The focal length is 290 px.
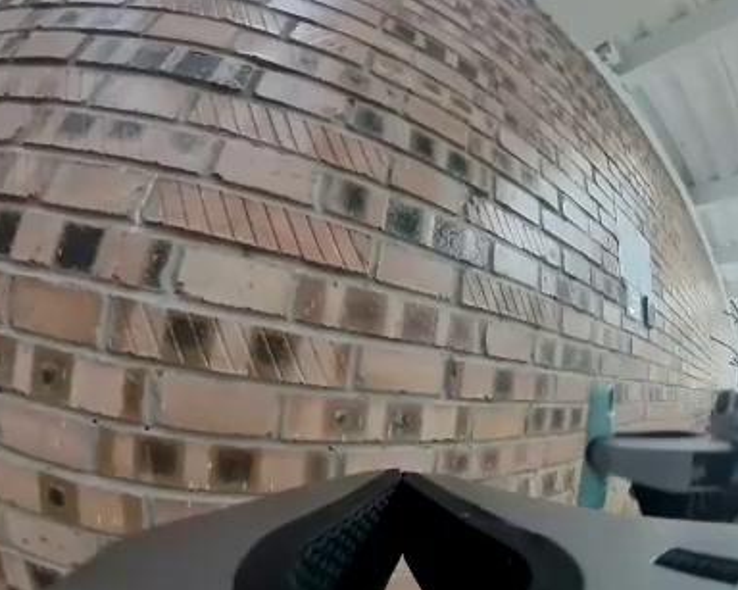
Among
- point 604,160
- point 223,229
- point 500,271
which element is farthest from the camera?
point 604,160

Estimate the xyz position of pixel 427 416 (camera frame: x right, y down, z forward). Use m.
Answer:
(0.069, 0.147, 0.328)

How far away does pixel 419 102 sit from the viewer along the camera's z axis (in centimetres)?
39.6

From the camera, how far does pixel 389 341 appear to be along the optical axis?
1.063 ft

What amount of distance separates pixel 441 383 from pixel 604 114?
110.6 centimetres

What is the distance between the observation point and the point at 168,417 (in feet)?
0.759

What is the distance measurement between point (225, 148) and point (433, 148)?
0.269 meters

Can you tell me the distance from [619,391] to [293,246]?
76.9cm

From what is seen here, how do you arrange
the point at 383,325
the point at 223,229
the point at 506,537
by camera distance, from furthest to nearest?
1. the point at 383,325
2. the point at 223,229
3. the point at 506,537

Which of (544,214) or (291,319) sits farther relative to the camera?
(544,214)

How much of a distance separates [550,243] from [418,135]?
305 mm

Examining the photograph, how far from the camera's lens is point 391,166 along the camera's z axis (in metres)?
0.359

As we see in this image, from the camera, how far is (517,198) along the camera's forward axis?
44.9 cm

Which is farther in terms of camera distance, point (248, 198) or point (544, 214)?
point (544, 214)

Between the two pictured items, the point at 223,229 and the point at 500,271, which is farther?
the point at 500,271

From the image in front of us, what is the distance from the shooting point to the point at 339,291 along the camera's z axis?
31.1cm

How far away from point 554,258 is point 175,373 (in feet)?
1.909

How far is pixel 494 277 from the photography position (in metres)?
0.401

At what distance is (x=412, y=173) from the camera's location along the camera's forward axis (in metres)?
0.370

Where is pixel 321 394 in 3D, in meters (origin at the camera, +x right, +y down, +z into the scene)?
(-0.050, 0.102, 0.287)

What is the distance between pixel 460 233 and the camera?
0.385m

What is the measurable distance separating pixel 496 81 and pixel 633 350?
73.8 cm

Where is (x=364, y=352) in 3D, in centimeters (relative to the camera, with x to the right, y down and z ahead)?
(-0.6, 6.2, 31.1)
